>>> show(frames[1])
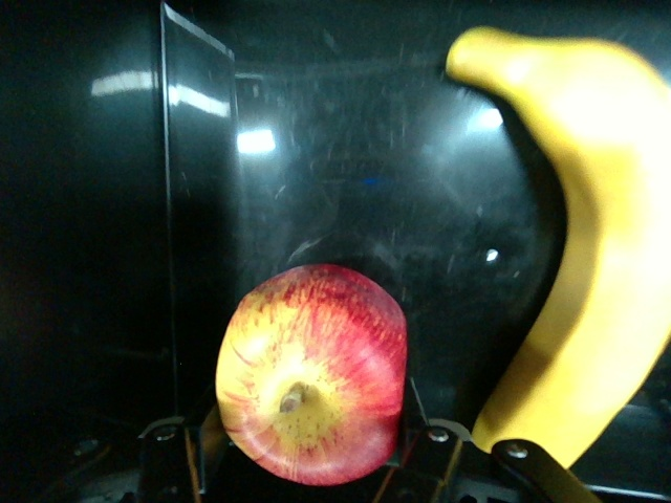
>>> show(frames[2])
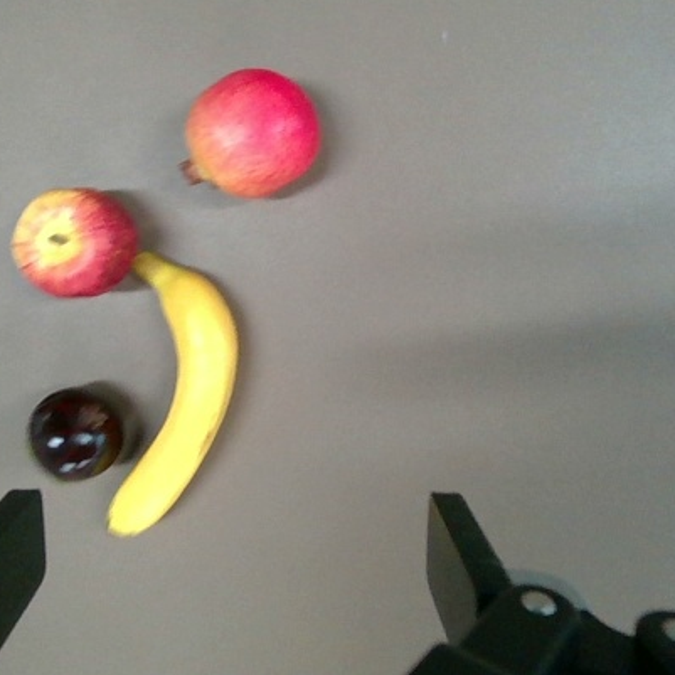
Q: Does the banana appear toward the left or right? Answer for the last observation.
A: left
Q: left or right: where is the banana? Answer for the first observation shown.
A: right
